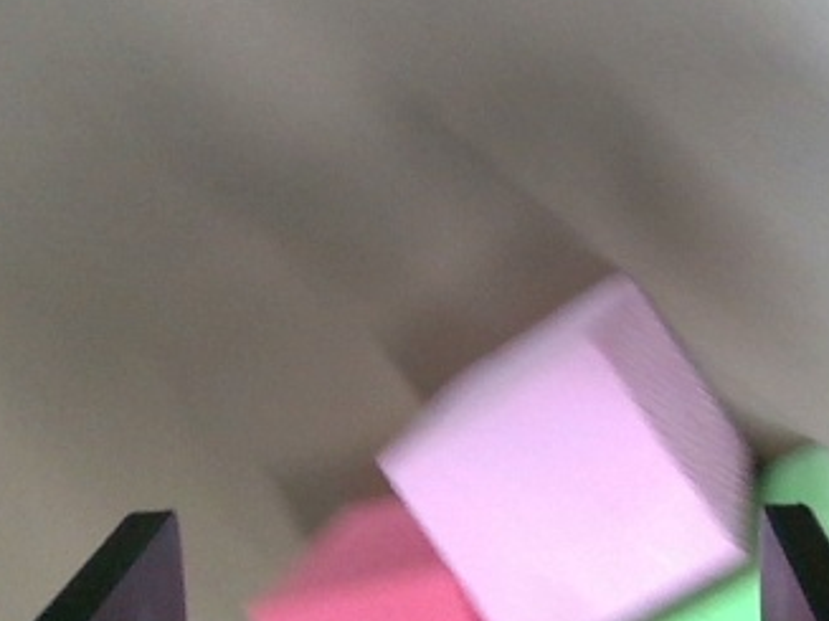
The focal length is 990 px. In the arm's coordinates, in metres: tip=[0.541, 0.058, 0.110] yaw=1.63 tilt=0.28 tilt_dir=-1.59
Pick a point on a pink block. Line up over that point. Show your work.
Pink block: at (574, 477)
Spot straight below the gripper: (552, 420)
Error right in the image ≈ 0.004 m
Error up in the image ≈ -0.012 m
Image right, in the arm's axes = (cos(yaw), sin(yaw)) = (cos(1.63), sin(1.63)) = (-0.059, 0.998)
Image up, in the arm's axes = (-sin(yaw), cos(yaw)) = (-0.998, -0.059)
Move = error right · image right + error up · image up = 0.004 · (-0.059, 0.998) + (-0.012) · (-0.998, -0.059) = (0.012, 0.005) m
Target = tip + move = (0.541, 0.058) + (0.012, 0.005) = (0.553, 0.063) m
Length of the move = √(0.012² + 0.005²) = 0.013 m
Already lined up (within 0.02 m)? 0.013 < 0.02, so yes
